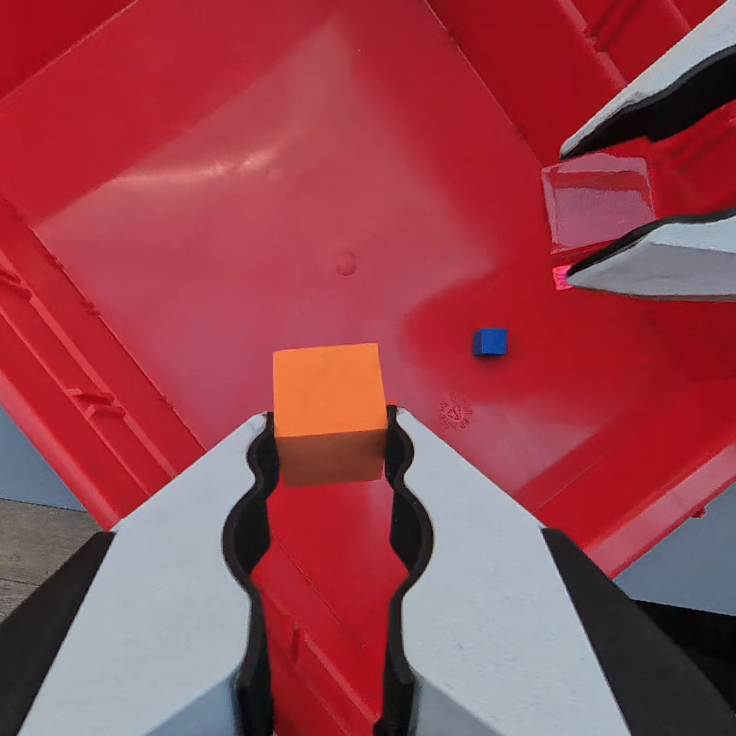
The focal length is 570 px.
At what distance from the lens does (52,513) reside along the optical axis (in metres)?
1.014

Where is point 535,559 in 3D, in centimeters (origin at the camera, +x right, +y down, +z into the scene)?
(2.6, 3.1, 8.6)

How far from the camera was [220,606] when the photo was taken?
0.245 feet

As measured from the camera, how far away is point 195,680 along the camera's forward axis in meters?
0.063

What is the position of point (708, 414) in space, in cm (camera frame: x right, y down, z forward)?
(13.0, 2.2, 22.9)

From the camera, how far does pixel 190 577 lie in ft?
0.262

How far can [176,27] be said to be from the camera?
250 millimetres

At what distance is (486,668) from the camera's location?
6.7 centimetres

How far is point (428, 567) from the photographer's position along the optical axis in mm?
83

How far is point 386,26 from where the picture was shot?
0.261 meters

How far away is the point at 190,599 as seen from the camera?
0.076m

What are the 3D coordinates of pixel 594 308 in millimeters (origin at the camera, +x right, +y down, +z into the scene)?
(95, -20, 256)
